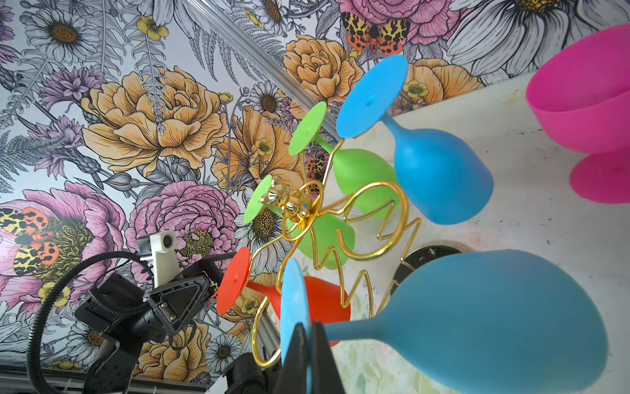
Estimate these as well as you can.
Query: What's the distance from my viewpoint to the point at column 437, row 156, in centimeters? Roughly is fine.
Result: 21 cm
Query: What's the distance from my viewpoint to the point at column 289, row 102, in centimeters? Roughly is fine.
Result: 81 cm
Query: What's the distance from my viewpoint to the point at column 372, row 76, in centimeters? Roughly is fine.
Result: 20 cm
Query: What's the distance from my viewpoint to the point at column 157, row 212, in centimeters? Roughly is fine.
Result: 65 cm
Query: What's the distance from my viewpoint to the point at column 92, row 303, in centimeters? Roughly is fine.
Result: 34 cm
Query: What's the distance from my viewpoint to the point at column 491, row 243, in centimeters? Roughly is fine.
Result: 34 cm
